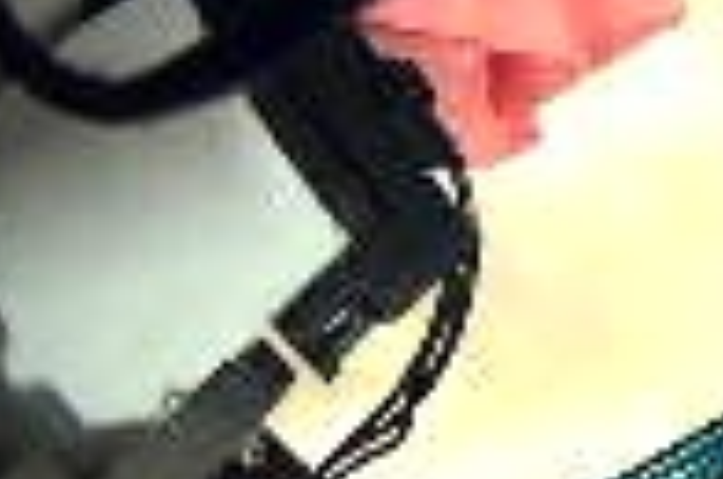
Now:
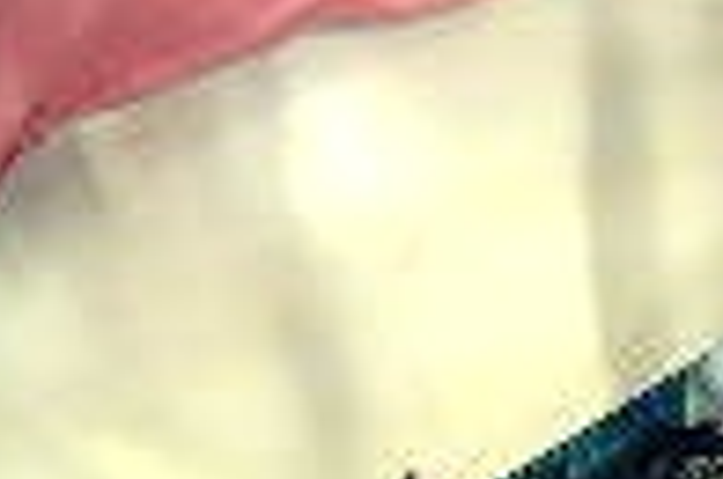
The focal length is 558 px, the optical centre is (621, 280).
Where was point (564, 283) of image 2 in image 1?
out of view
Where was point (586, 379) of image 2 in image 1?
out of view
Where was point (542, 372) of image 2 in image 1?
out of view
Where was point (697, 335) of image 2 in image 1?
out of view
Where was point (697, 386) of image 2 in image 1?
out of view
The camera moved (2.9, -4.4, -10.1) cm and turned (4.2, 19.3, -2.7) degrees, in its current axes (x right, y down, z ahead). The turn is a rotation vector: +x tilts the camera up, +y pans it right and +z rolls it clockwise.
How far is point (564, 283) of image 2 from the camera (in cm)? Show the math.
In image 1: out of view, so can't triangulate
Estimated depth ~ 30.4 cm
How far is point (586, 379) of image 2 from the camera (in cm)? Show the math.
In image 1: out of view, so can't triangulate
Estimated depth ~ 34.4 cm
